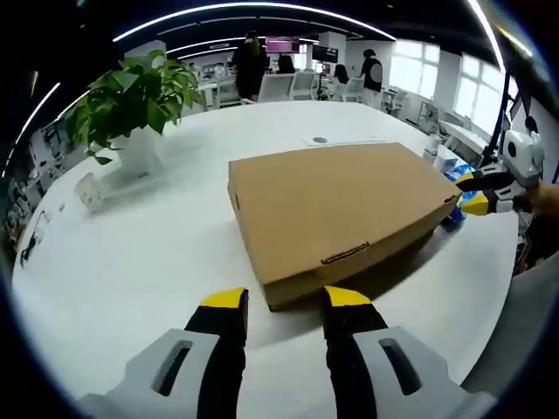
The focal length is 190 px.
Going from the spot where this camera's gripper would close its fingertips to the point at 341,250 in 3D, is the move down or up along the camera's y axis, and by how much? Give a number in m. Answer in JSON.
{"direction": "up", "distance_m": 0.022}

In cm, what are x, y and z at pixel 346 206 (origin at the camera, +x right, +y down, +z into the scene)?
(5.1, -0.1, 14.9)

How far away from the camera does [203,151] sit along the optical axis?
1.429 feet

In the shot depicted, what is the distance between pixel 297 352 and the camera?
0.14 meters

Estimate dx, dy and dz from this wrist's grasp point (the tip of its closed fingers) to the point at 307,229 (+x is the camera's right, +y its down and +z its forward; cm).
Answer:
(1.8, -3.5, 0.7)

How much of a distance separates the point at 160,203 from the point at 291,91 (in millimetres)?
2123

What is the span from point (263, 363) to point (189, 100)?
1.754 feet

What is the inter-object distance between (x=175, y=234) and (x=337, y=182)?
0.765ft

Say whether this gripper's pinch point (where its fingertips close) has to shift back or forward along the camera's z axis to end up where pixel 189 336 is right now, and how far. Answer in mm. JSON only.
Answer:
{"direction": "back", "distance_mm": 73}

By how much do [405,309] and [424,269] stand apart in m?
0.07

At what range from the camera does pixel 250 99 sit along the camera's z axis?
2.21m

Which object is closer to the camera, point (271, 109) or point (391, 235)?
point (391, 235)

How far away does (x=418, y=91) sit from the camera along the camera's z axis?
318.8 centimetres

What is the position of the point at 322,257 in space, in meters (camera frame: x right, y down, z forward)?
(0.024, 0.033, 0.115)

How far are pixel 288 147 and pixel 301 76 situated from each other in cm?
249.6

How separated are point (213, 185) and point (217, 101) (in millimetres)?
2809

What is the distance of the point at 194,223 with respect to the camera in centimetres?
25.5

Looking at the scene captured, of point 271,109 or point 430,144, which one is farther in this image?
point 271,109

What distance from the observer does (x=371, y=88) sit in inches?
97.71

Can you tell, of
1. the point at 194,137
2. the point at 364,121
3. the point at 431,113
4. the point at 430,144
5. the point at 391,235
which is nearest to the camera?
the point at 391,235

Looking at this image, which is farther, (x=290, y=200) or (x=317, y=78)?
(x=317, y=78)

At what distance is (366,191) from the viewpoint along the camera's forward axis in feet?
0.54

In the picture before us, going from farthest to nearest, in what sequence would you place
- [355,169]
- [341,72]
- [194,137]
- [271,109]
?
[341,72], [271,109], [194,137], [355,169]

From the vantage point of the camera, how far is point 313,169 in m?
0.19

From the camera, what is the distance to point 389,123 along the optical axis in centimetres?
71.9

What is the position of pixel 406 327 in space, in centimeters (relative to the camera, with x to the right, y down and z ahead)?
(13.7, 13.7, 14.2)

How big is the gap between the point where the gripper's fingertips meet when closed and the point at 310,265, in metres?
0.03
